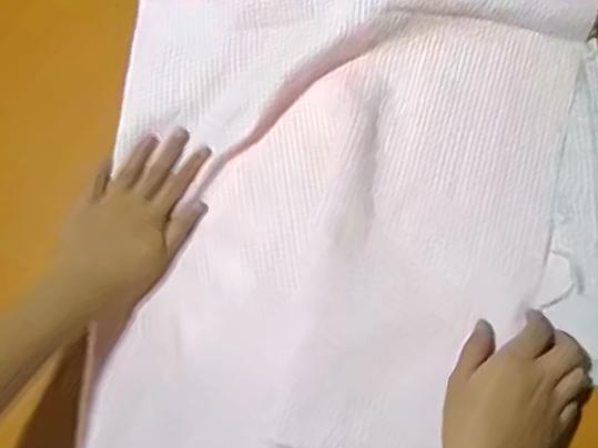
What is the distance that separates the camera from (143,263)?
0.56m

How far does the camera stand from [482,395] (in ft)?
1.46

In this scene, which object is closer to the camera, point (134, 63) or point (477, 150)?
point (477, 150)

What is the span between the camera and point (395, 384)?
20.23 inches

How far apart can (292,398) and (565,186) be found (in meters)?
0.28

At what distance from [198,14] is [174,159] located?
13.3 cm

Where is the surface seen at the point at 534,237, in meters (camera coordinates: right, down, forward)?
(0.192, 0.012, 0.509)

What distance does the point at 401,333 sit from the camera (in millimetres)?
520

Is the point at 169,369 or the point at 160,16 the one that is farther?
the point at 160,16

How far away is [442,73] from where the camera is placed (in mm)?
549

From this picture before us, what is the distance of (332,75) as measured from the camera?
0.56 metres

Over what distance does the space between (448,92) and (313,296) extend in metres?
0.21

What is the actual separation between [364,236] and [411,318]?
7.5cm

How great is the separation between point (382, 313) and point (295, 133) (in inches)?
6.71

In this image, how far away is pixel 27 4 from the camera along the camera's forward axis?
66.7 centimetres

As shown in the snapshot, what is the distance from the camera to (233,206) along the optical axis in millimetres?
564

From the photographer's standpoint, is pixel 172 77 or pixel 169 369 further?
pixel 172 77

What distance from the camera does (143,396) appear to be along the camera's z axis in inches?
20.74

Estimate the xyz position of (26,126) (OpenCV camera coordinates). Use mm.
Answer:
(-270, -102, 702)

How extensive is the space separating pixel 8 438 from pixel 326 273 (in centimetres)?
26.4

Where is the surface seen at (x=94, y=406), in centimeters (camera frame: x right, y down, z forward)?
(-14.4, 12.9, 53.2)
